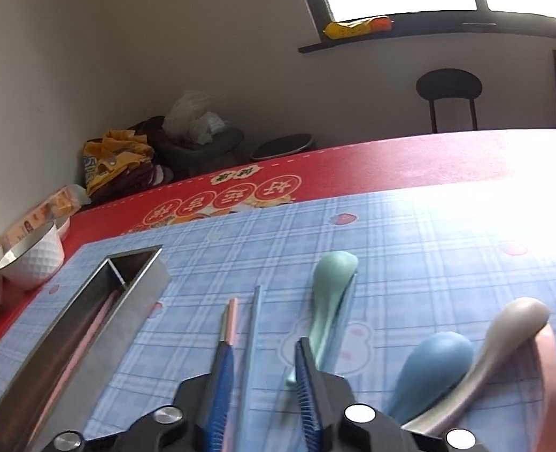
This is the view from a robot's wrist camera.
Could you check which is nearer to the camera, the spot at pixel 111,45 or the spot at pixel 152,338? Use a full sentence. Of the spot at pixel 111,45 and the spot at pixel 152,338, the shallower in depth is the spot at pixel 152,338.
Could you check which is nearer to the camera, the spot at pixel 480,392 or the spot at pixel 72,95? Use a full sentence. Of the spot at pixel 480,392 and the spot at pixel 72,95, the shallower in depth is the spot at pixel 480,392.
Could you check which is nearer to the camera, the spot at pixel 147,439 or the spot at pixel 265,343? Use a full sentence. Of the spot at pixel 147,439 and the spot at pixel 265,343, the shallower in depth is the spot at pixel 147,439.
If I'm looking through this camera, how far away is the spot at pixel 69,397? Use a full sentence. The camera sees the spot at pixel 69,397 at a depth of 18.6 cm.
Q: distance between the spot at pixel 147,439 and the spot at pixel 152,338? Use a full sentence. The direct distance between the spot at pixel 147,439 and the spot at pixel 152,338 works out to 23.6 cm.
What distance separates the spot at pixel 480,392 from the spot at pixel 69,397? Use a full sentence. Measured in 3D, the distance from the spot at pixel 480,392 to the spot at pixel 69,397 is 28.0 cm.
